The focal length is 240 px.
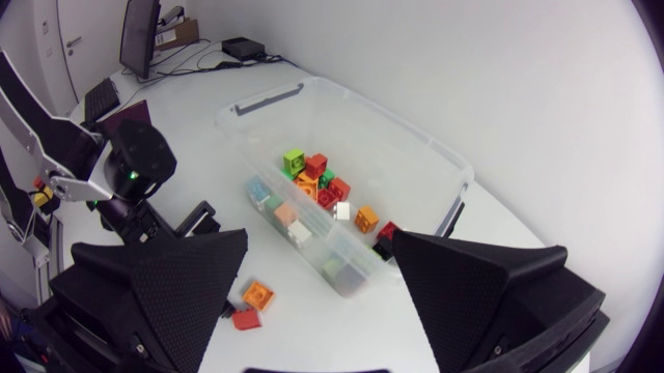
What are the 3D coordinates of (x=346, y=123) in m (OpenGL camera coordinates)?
(0.036, 0.077, -0.352)

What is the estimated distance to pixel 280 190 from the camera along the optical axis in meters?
0.203

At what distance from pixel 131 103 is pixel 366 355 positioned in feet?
3.172

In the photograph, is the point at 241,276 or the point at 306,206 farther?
the point at 241,276

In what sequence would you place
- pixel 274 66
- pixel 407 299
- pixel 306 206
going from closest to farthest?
1. pixel 306 206
2. pixel 407 299
3. pixel 274 66

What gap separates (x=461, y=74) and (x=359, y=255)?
48.2 centimetres

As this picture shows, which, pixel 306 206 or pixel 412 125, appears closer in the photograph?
pixel 306 206

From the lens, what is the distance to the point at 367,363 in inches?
8.99

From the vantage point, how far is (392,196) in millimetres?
343

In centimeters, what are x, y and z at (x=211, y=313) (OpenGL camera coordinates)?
(-3.9, -4.9, -6.6)

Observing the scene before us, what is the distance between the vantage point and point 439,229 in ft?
0.612

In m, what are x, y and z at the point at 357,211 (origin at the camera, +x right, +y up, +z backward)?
(0.060, -0.064, -0.401)

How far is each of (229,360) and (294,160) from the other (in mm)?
322

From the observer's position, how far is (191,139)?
19.44 inches

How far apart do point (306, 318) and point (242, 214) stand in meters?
0.195

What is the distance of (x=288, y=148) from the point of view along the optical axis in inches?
15.66

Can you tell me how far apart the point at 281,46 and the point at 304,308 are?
94.7 centimetres

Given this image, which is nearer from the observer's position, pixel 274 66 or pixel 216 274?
pixel 216 274

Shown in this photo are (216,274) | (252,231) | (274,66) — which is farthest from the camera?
(274,66)

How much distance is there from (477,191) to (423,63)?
33.1cm

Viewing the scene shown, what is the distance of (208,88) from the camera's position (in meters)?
0.680

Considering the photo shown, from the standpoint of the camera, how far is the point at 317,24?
26.68 inches

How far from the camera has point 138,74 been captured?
628 millimetres
